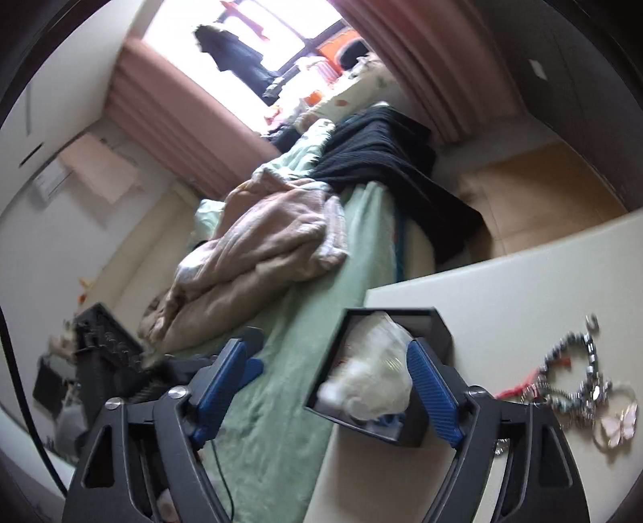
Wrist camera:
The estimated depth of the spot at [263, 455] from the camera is 27.2 centimetres.
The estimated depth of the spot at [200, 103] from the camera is 133.0 centimetres.
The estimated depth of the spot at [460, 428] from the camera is 6.2 centimetres.
